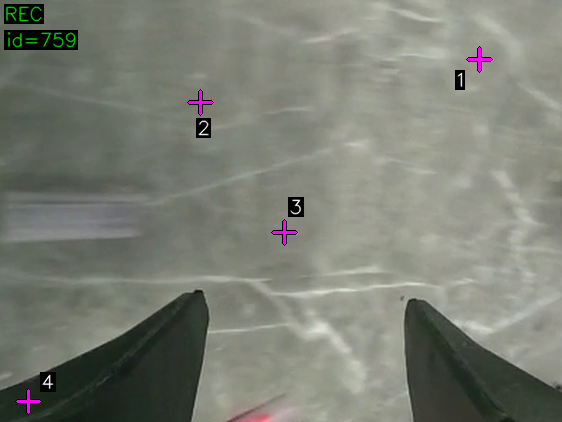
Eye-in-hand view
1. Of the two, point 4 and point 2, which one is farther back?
Point 2.
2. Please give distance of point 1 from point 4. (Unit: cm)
22.2 cm.
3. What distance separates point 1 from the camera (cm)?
23.9 cm.
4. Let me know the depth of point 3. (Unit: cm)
23.8 cm.
